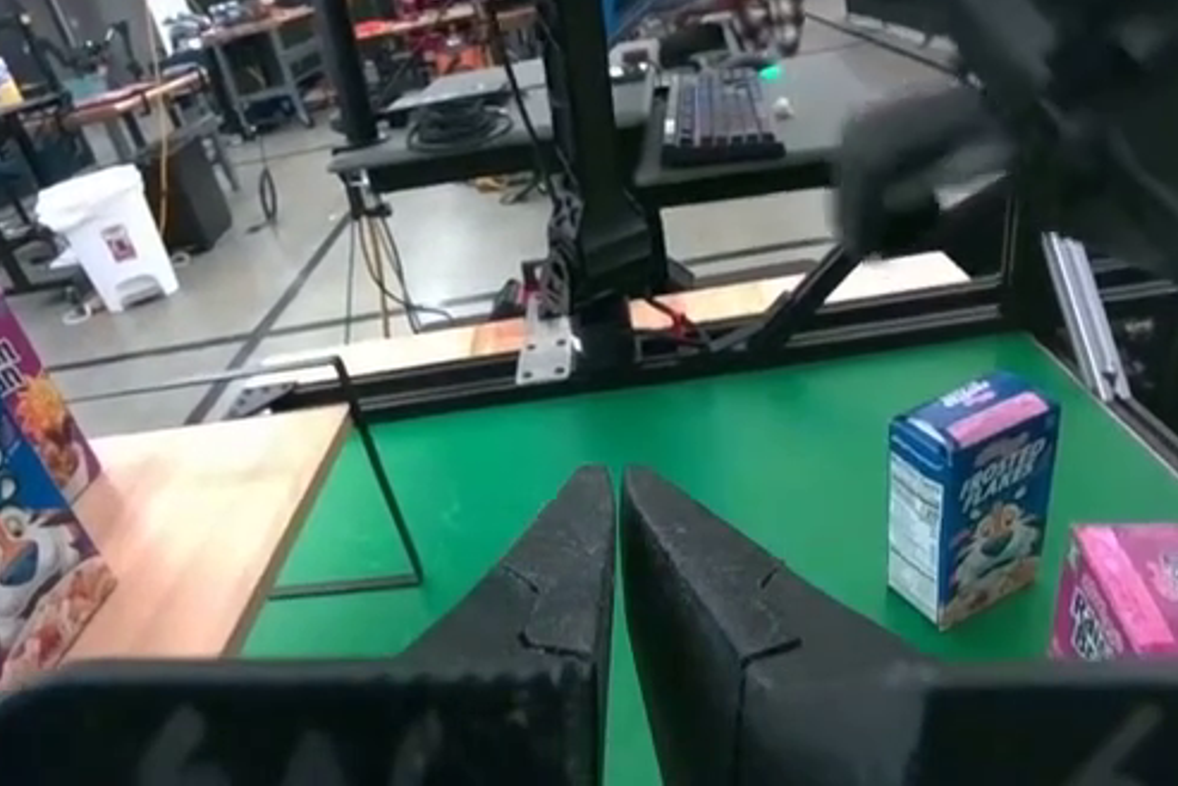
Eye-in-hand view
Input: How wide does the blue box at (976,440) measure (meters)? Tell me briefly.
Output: The blue box at (976,440) has a width of 0.082 meters.
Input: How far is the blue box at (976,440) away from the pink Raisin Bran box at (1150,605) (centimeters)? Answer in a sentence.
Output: Taking depth into account, the blue box at (976,440) and the pink Raisin Bran box at (1150,605) are 11.1 centimeters apart.
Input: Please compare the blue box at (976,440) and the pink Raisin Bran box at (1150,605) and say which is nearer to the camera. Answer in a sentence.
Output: Depth-wise, of the blue box at (976,440) and the pink Raisin Bran box at (1150,605), the nearer is the pink Raisin Bran box.
